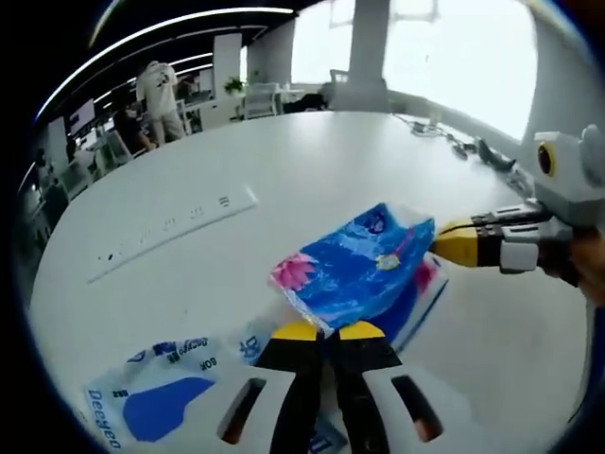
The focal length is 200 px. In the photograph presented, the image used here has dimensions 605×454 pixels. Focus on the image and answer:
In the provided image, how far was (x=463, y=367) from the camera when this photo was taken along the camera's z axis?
0.107 meters

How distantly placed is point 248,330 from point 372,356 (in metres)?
0.102

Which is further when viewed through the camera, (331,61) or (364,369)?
(331,61)

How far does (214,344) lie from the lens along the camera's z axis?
0.113 metres

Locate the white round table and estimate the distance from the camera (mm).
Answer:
(284, 180), 300 mm

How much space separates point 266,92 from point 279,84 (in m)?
0.477

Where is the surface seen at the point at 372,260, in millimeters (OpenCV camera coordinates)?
(37, 20, 145)

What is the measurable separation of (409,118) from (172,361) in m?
1.372

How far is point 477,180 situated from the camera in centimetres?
39.6

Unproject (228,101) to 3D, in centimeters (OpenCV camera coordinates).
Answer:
(-132.2, -184.0, 214.8)

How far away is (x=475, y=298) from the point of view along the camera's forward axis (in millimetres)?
157

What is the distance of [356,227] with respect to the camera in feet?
0.544

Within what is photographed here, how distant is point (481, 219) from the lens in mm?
134

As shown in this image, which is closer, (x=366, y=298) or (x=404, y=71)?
(x=366, y=298)

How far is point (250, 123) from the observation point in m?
0.620

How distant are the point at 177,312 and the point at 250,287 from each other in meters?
0.076

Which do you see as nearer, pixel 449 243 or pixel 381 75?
pixel 449 243

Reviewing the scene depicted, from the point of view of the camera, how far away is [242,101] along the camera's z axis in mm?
2273
